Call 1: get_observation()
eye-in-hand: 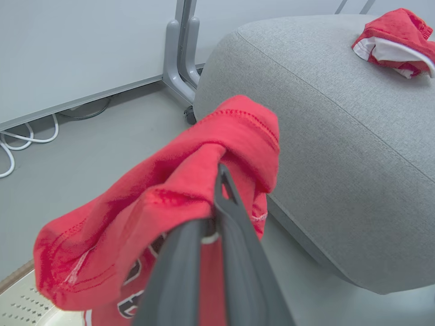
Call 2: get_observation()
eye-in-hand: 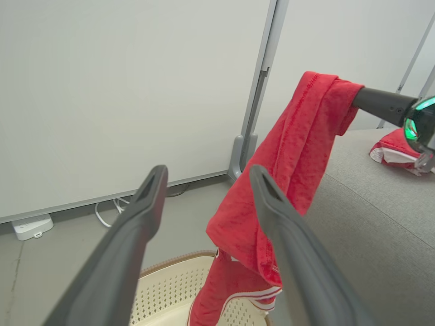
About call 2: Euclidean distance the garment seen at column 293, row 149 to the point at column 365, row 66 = 113.4 centimeters
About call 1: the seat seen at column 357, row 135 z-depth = 31.1 centimeters
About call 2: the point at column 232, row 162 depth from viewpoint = 93.3 centimeters
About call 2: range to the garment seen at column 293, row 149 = 22.2 centimeters
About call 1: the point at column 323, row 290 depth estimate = 49.1 centimeters
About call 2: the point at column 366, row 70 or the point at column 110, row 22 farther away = the point at column 366, row 70
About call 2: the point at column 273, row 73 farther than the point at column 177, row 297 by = 28.8 centimeters
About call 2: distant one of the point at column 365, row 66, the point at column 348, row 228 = the point at column 365, row 66
